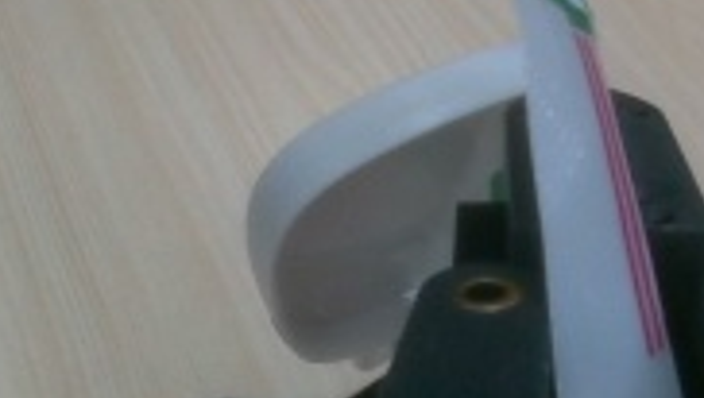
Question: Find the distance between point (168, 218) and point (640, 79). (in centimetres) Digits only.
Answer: 20.9

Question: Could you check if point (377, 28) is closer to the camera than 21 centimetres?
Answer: No.

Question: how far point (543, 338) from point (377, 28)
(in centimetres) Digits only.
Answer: 32.2

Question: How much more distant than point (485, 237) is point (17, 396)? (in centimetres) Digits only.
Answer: 21.3

